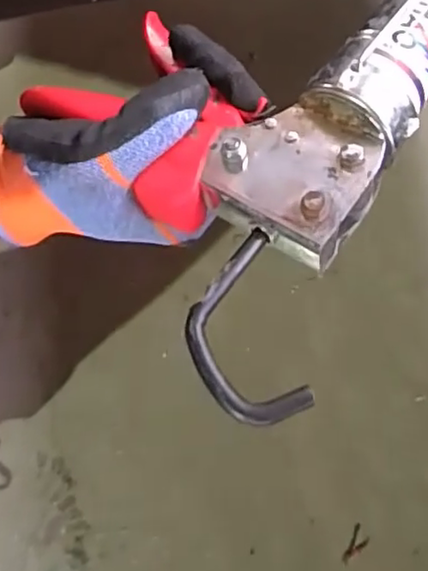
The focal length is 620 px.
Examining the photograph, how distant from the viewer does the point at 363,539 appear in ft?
1.848

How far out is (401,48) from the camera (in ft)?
0.877

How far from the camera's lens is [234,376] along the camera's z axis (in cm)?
57.8

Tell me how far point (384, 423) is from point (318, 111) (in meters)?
0.364

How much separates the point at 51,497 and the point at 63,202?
15.87 inches

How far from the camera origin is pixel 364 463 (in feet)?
1.878

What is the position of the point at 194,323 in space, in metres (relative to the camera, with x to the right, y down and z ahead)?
(-0.006, 0.012, 0.243)

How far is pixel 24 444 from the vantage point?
625mm

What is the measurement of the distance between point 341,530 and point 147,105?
1.441 feet

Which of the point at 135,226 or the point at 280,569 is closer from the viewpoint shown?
the point at 135,226

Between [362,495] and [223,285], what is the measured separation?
0.388m

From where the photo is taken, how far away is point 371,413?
0.564 metres

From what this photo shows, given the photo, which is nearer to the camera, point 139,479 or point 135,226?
point 135,226

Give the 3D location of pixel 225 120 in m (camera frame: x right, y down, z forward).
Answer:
(0.005, -0.077, 0.283)

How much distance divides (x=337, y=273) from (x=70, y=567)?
1.084 feet

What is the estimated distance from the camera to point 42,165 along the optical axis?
270mm

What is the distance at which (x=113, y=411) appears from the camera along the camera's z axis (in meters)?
0.618

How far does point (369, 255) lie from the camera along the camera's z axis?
0.565 m

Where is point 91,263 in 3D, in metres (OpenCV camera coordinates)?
(-0.112, -0.026, 0.613)

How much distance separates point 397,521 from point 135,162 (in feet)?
1.405
